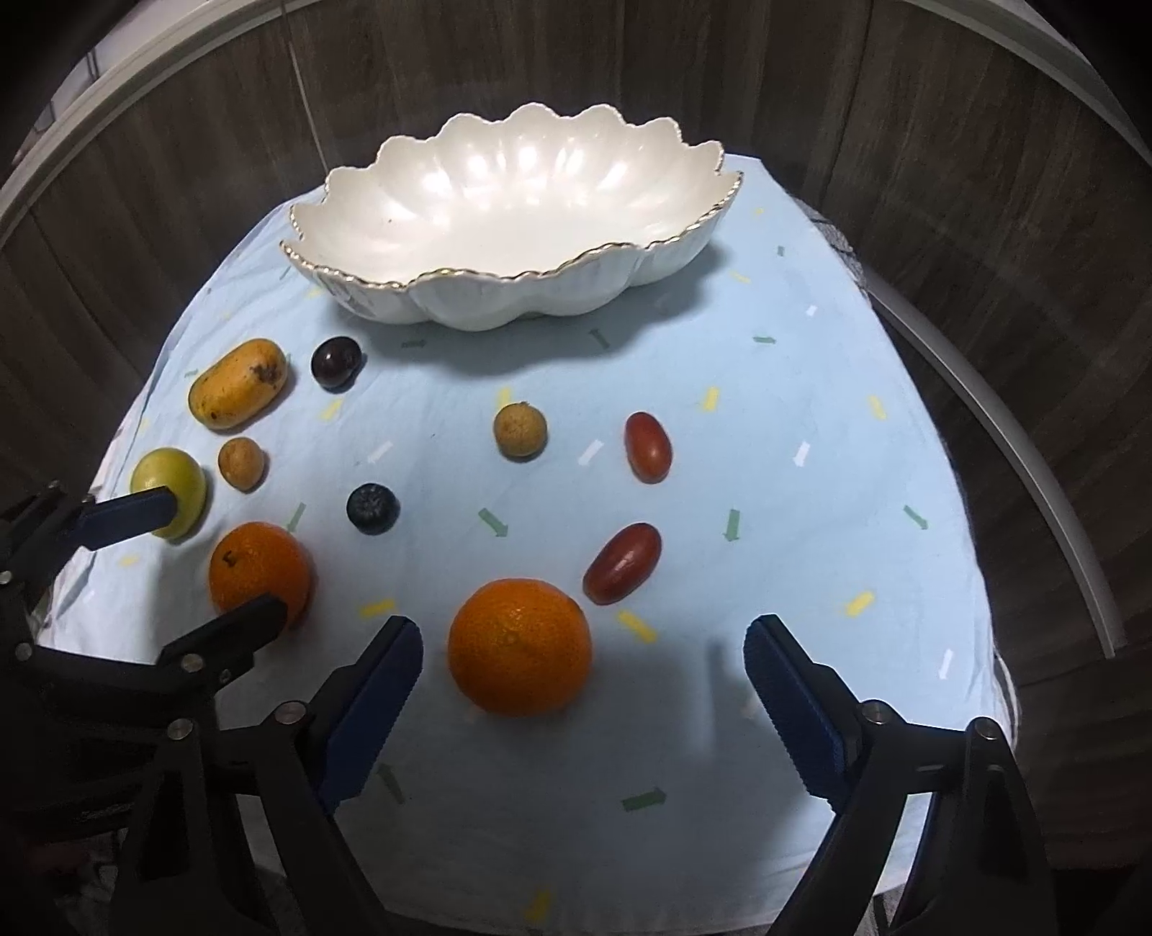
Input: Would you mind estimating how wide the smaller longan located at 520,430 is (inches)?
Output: 0.9 inches.
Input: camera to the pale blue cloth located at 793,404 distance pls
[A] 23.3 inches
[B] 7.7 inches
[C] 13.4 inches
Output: [B] 7.7 inches
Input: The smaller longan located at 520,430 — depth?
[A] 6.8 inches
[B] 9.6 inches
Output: [A] 6.8 inches
